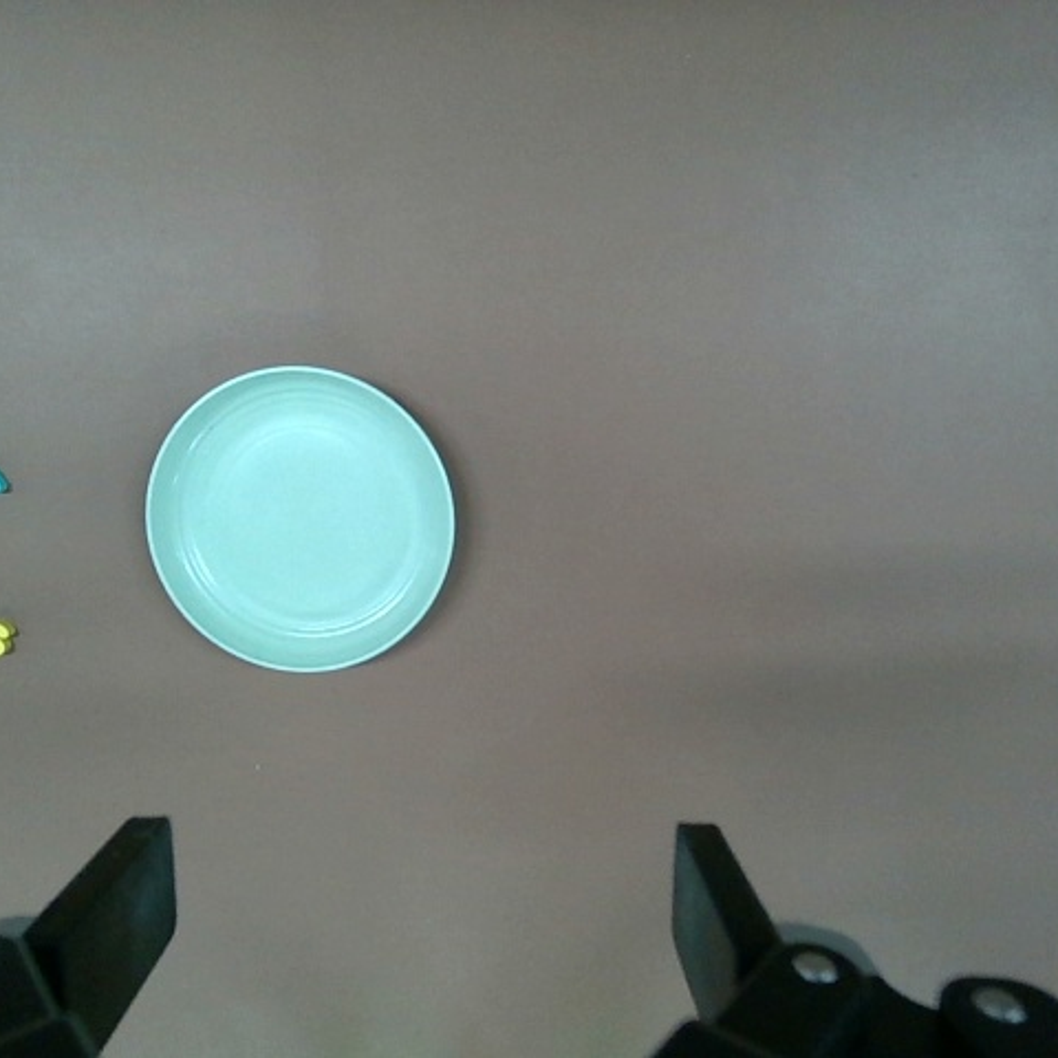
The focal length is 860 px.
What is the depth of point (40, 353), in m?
0.555
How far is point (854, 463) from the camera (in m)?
0.562
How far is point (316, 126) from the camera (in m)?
0.529
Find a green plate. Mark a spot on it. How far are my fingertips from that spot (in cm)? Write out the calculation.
Where the fingertips would meet: at (432, 842), depth ≈ 16.4 cm
Green plate: at (300, 521), depth ≈ 56.7 cm
Forward = object depth − fingertip depth = 56.7 − 16.4 = 40.3 cm
Right of the fingertips ≈ -11.4 cm
Down from the fingertips ≈ -6.7 cm
Distance = √(forward² + right² + down²) = √(40.3² + (-11.4)² + (-6.7)²) = 42.4 cm
